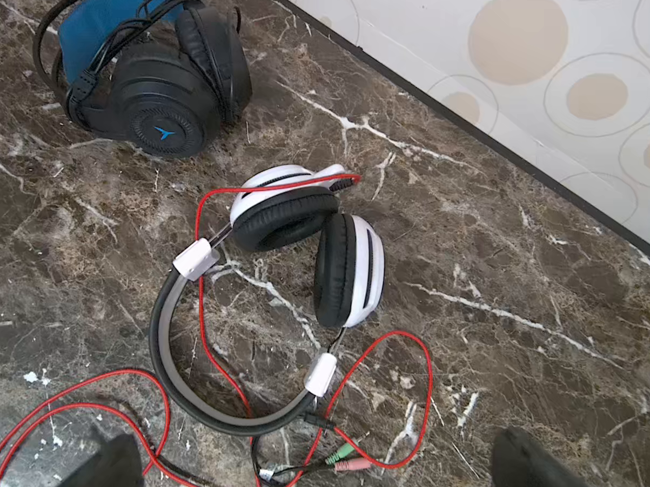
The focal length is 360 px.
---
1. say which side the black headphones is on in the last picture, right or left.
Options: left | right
left
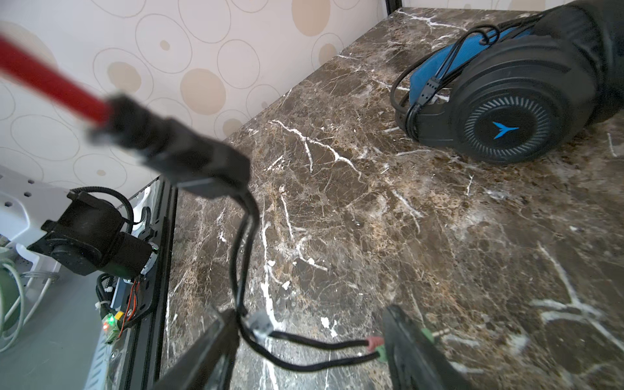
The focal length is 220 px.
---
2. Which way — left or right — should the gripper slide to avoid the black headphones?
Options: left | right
left
